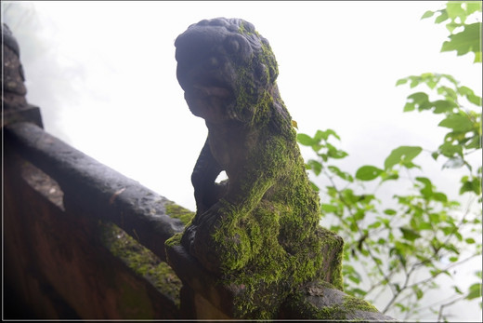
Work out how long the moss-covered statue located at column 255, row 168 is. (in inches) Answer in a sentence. The actual length of the moss-covered statue located at column 255, row 168 is close to 13.6 inches.
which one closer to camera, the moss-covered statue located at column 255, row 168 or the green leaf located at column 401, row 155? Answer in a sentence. For the moss-covered statue located at column 255, row 168 versus the green leaf located at column 401, row 155, closer to the camera is the moss-covered statue.
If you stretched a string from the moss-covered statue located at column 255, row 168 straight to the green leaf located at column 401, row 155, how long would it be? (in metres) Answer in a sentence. The segment joining the moss-covered statue located at column 255, row 168 and the green leaf located at column 401, row 155 has a length of 0.269 metres.
